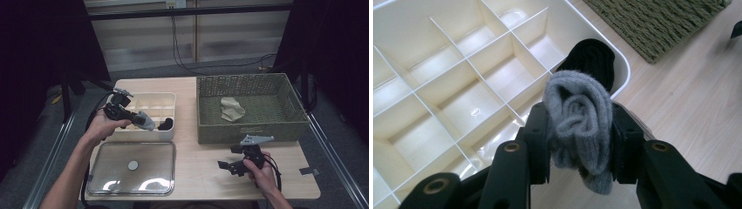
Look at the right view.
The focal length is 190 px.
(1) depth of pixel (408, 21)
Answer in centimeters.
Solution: approximately 18.4 centimeters
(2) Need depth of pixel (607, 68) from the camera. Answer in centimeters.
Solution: approximately 19.0 centimeters
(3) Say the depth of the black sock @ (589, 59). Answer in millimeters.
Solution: approximately 194 millimeters
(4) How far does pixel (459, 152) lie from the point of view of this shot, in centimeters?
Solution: approximately 19.9 centimeters
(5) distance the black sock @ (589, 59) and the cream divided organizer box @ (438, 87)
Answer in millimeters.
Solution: approximately 159 millimeters
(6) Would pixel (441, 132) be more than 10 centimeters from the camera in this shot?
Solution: yep
